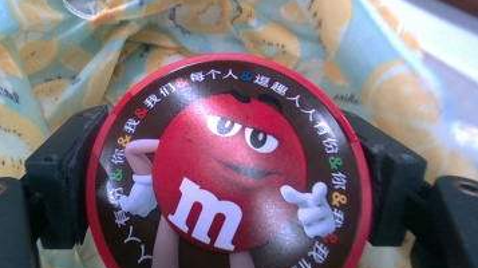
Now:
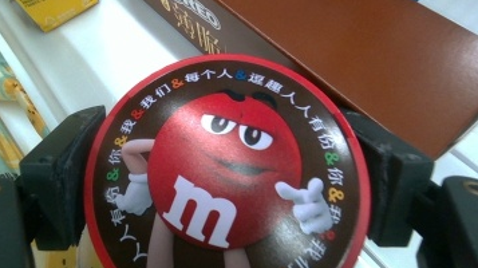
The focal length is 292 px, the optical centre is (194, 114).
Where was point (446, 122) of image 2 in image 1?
out of view
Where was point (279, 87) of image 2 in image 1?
moved
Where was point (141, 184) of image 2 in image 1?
moved
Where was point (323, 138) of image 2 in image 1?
moved
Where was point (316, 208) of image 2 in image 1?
moved
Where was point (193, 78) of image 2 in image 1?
moved
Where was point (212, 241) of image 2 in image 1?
moved
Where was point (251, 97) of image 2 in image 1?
moved
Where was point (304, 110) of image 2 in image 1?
moved
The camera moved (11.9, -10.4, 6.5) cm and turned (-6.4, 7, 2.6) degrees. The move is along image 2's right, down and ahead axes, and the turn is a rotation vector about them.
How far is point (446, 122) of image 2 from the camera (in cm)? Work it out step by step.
Match in image 1: out of view, so can't triangulate
Depth by eye ~ 8.4 cm
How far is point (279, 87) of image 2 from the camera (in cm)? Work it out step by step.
Match in image 1: it moved, so can't triangulate
Depth by eye ~ 6.7 cm
